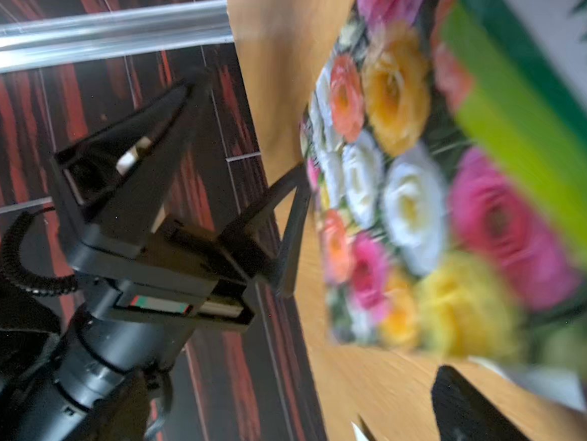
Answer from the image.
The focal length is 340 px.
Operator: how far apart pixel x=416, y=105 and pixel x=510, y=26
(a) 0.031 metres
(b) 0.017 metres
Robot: (a) 0.031 metres
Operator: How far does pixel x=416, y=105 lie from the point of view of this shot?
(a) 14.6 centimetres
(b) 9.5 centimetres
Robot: (b) 9.5 centimetres
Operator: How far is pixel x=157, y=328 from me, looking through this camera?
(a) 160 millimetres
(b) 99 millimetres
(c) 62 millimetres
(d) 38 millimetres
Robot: (a) 160 millimetres
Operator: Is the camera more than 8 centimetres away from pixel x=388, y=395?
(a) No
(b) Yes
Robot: (b) Yes
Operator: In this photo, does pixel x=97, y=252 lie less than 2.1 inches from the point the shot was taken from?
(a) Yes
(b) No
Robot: (b) No
